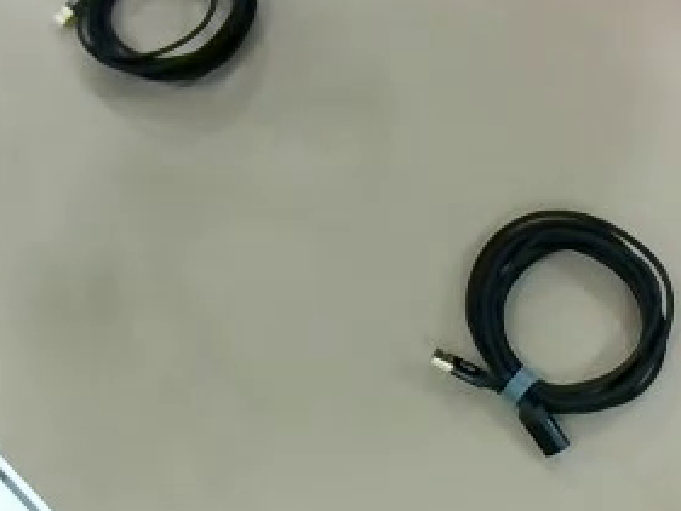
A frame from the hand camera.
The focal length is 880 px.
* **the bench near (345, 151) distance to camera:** 565 mm
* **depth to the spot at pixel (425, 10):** 595 mm
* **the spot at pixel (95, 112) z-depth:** 589 mm
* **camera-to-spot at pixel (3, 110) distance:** 597 mm
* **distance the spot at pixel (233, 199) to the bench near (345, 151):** 77 mm
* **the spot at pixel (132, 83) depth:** 594 mm
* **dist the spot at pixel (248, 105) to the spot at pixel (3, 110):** 180 mm
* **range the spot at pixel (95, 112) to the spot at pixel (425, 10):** 236 mm
